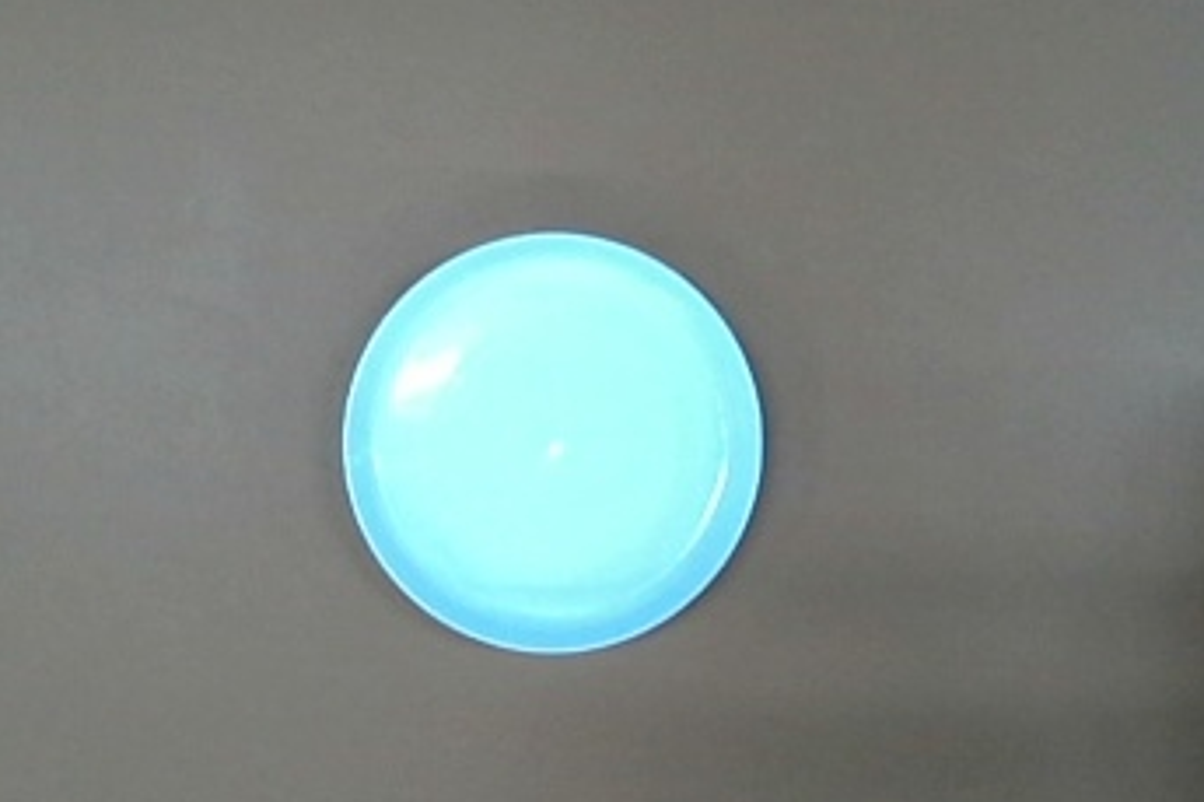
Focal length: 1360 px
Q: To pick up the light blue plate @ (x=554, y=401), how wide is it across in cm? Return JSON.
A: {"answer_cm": 18.5}
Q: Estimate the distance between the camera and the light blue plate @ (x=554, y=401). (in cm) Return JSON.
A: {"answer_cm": 61.4}
